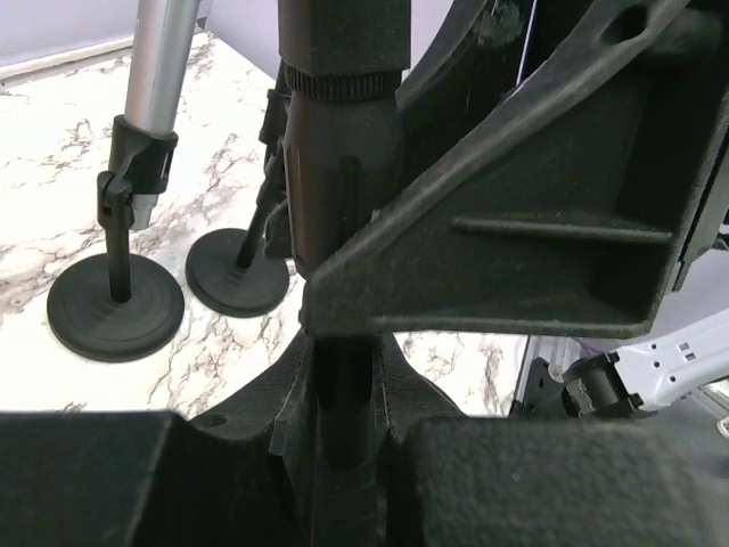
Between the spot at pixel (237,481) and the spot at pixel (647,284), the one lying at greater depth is the spot at pixel (647,284).
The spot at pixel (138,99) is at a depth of 29.9 cm.
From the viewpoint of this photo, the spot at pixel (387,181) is 8.9 cm away.
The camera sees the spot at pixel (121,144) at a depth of 30.6 cm.
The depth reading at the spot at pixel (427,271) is 9.5 cm.
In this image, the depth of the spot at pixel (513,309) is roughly 10.4 cm.
